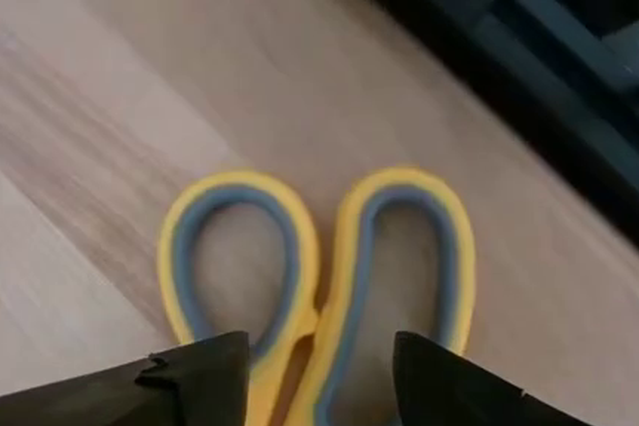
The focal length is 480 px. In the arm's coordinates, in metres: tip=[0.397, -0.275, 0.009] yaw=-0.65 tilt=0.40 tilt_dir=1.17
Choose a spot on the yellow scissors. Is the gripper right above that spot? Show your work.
Yellow scissors: at (316, 321)
Going straight down, the gripper lands at: (326, 355)
Error right in the picture ~ -0.002 m
Error up in the picture ~ 0.007 m
Picture right, in the arm's axes = (cos(yaw), sin(yaw)) = (cos(-0.65), sin(-0.65)) = (0.796, -0.605)
Picture up, in the arm's axes = (-sin(yaw), cos(yaw)) = (0.605, 0.796)
Move = error right * picture right + error up * picture up = -0.002 * (0.796, -0.605) + 0.007 * (0.605, 0.796) = (0.003, 0.007) m
Goal = tip + move = (0.397, -0.275) + (0.003, 0.007) = (0.400, -0.268) m
Distance to move = sqrt(0.003**2 + 0.007**2) = 0.008 m
Lined up (within 0.02 m)? 0.008 < 0.02, so yes
